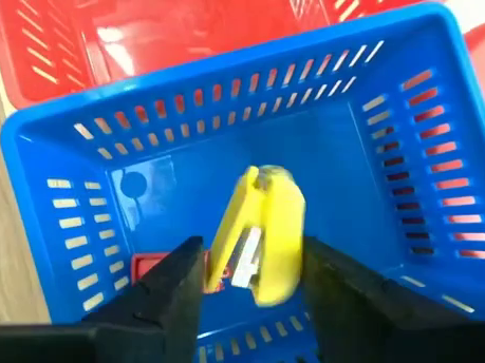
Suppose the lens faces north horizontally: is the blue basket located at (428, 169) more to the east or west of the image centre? east
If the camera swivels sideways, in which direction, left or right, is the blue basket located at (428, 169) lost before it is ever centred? left
